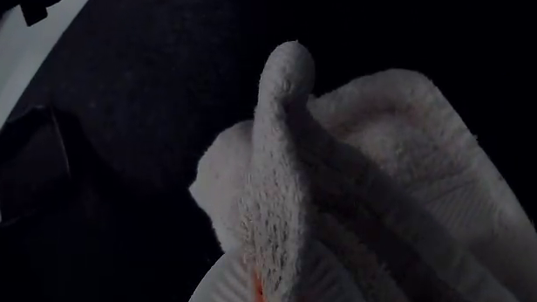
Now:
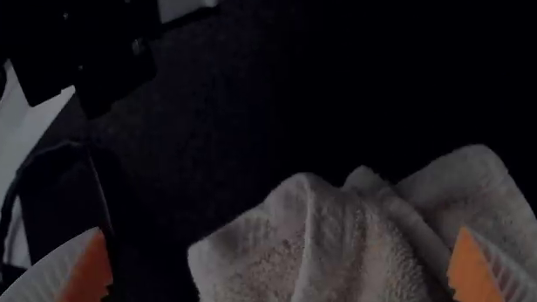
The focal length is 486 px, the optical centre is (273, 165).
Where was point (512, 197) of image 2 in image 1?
[439, 106]
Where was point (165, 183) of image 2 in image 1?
[118, 132]
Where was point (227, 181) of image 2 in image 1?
[172, 121]
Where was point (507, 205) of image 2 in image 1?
[435, 114]
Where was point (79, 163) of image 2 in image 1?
[45, 126]
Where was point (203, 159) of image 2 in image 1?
[152, 104]
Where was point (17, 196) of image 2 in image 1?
out of view
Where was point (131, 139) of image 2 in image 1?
[90, 96]
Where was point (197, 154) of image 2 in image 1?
[147, 101]
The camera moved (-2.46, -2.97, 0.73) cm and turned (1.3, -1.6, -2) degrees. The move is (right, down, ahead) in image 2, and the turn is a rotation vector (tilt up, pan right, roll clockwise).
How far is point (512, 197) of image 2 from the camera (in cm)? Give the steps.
In image 1: (439, 106)
Lens distortion: too large to triangulate
Estimated depth ≈ 17.3 cm
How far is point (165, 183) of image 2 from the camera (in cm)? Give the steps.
In image 1: (118, 132)
Lens distortion: too large to triangulate
Estimated depth ≈ 30.2 cm
